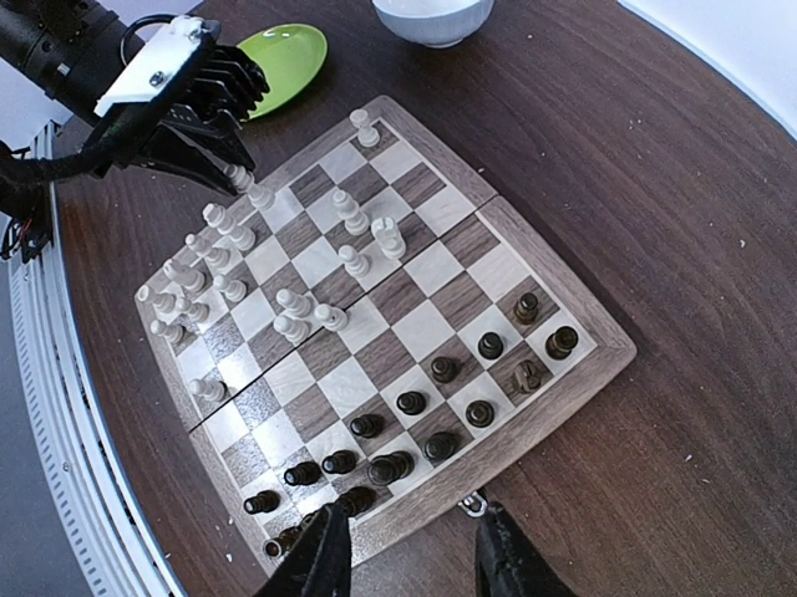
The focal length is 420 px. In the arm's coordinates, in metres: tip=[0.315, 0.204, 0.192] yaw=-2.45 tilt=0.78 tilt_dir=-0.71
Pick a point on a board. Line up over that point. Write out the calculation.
Board: at (425, 305)
Where the gripper would land: (456, 473)
Offset right in the image ≈ -0.016 m
Offset up in the image ≈ 0.106 m
Image right, in the arm's axes = (cos(yaw), sin(yaw)) = (cos(-2.45), sin(-2.45)) = (-0.770, -0.638)
Image up, in the arm's axes = (-sin(yaw), cos(yaw)) = (0.638, -0.770)
Move = offset right · image right + offset up · image up = -0.016 · (-0.770, -0.638) + 0.106 · (0.638, -0.770) = (0.080, -0.071) m
Target = tip + move = (0.315, 0.204) + (0.080, -0.071) = (0.395, 0.133) m
Distance to move = √(0.080² + (-0.071)²) = 0.107 m
Lined up to begin with (within 0.02 m)? 0.107 ≥ 0.02, so no
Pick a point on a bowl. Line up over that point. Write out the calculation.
Bowl: at (436, 24)
Where the gripper would land: (456, 473)
Offset right in the image ≈ 0.009 m (as if seen from straight overhead; perspective puts the point's pixel left of the landing spot)
Offset up in the image ≈ 0.347 m
Image right, in the arm's axes = (cos(yaw), sin(yaw)) = (cos(-2.45), sin(-2.45)) = (-0.770, -0.638)
Image up, in the arm's axes = (-sin(yaw), cos(yaw)) = (0.638, -0.770)
Move = offset right · image right + offset up · image up = 0.009 · (-0.770, -0.638) + 0.347 · (0.638, -0.770) = (0.214, -0.273) m
Target = tip + move = (0.315, 0.204) + (0.214, -0.273) = (0.529, -0.069) m
Distance to move = √(0.214² + (-0.273)²) = 0.347 m
Lined up to begin with (within 0.02 m)? 0.347 ≥ 0.02, so no
